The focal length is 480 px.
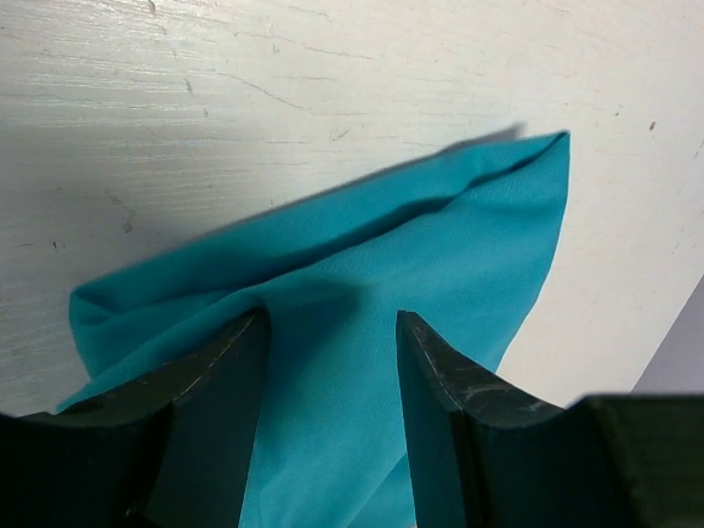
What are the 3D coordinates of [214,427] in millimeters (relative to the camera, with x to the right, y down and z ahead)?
(-27, 33, 94)

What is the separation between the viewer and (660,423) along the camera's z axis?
0.03 meters

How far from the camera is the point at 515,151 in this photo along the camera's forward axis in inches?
8.00

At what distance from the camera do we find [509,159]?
20.2cm

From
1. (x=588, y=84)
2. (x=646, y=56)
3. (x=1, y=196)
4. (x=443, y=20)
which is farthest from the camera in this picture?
(x=646, y=56)

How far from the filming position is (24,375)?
0.428 ft

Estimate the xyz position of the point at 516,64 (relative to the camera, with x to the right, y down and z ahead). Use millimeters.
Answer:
(66, -80, 192)

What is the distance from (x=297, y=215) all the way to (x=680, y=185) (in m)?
0.37

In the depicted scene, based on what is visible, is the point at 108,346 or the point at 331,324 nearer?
the point at 108,346

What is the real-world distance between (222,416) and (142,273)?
5.6cm

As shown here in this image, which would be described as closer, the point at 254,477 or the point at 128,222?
the point at 128,222

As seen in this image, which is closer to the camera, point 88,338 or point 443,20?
point 88,338

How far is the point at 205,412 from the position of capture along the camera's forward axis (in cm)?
8.9

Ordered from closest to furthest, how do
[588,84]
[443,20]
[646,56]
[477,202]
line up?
[443,20]
[477,202]
[588,84]
[646,56]

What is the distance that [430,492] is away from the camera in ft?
0.29

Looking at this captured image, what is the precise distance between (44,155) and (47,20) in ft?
0.10

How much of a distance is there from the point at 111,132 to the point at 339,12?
0.07m

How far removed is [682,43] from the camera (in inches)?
10.63

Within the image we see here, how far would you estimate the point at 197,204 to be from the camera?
13.7 centimetres

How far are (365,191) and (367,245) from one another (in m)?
0.02

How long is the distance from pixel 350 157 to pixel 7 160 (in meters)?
0.10

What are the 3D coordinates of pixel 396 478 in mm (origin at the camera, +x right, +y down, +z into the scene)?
(23, 113, 248)

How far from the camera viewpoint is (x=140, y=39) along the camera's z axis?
109mm
